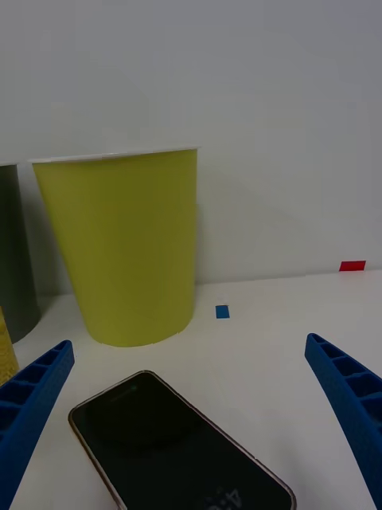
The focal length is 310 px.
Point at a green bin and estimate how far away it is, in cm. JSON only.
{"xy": [126, 246], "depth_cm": 34.2}
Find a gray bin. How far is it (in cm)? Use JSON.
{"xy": [12, 255], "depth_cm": 39.5}
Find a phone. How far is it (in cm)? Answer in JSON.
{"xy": [171, 445], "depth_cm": 21.3}
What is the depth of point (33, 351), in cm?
39.5
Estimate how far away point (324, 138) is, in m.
0.474
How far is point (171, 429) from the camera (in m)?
0.227
